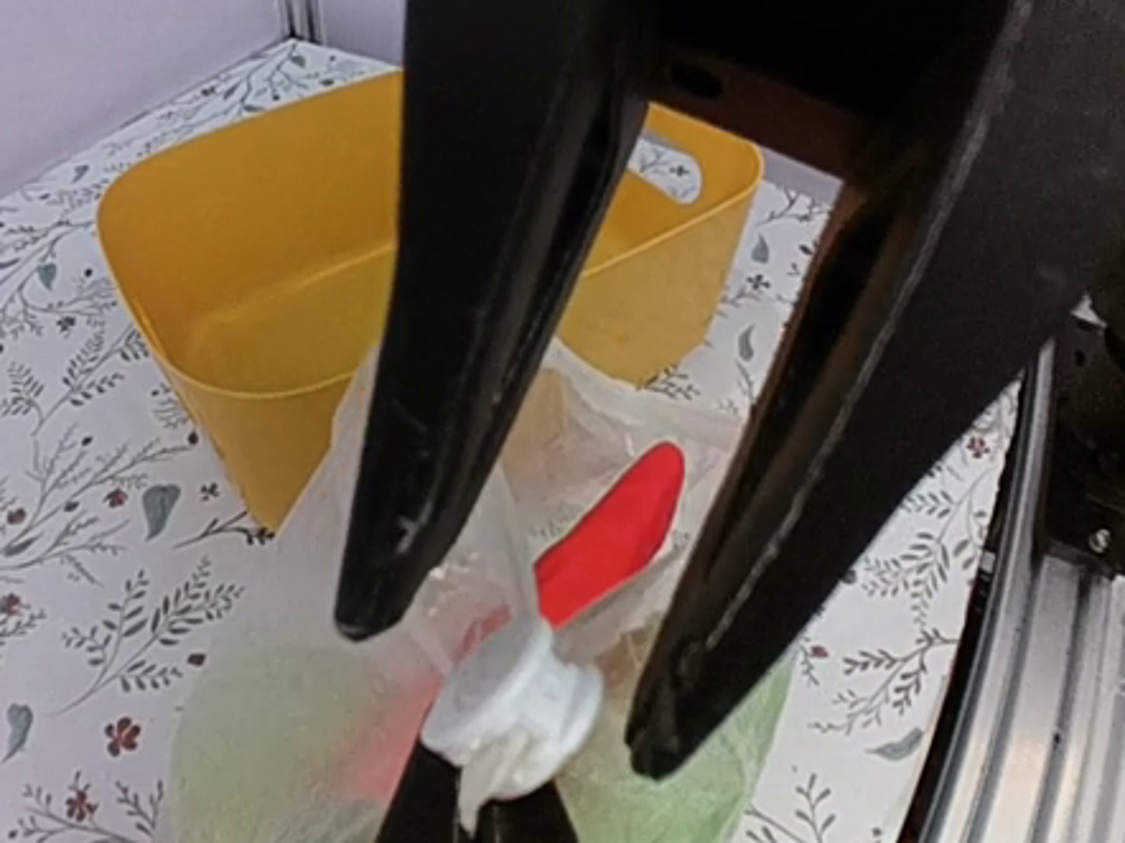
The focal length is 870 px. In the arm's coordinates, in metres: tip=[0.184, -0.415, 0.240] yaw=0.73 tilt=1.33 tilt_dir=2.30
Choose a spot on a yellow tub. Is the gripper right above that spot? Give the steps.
Yellow tub: at (253, 235)
Spot straight below the gripper: (476, 733)
Gap right in the image ≈ -0.126 m
Gap up in the image ≈ 0.360 m
Image right, in the arm's axes = (cos(yaw), sin(yaw)) = (cos(0.73), sin(0.73)) = (0.745, 0.667)
Image up, in the arm's axes = (-sin(yaw), cos(yaw)) = (-0.667, 0.745)
Move = gap right · image right + gap up · image up = -0.126 · (0.745, 0.667) + 0.360 · (-0.667, 0.745) = (-0.334, 0.184) m
Target = tip + move = (0.184, -0.415) + (-0.334, 0.184) = (-0.150, -0.231) m
Length of the move = √((-0.334)² + 0.184²) = 0.381 m
Lined up (within 0.02 m)? 0.381 ≥ 0.02, so no
